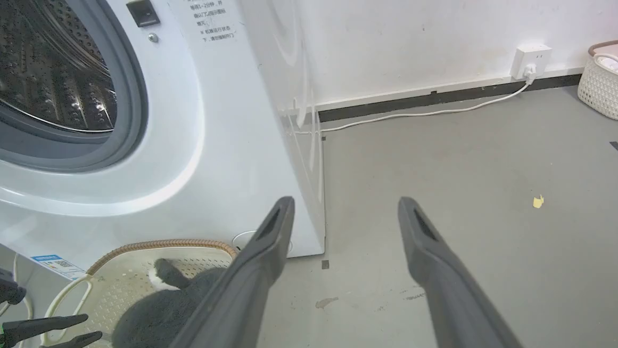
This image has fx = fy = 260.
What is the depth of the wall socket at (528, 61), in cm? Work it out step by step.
Actual size ~ 10.4 cm
Endpoints: (514, 57), (546, 66)
Size in pixels = sqrt((546 - 514)**2 + (66 - 57)**2) = 33 px
Depth = focal length * actual size / size in pixels = 260 * 10.4 / 33 = 81.9 cm
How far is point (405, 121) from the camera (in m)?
0.855
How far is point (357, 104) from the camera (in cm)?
87.5
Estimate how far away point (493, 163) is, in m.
0.684
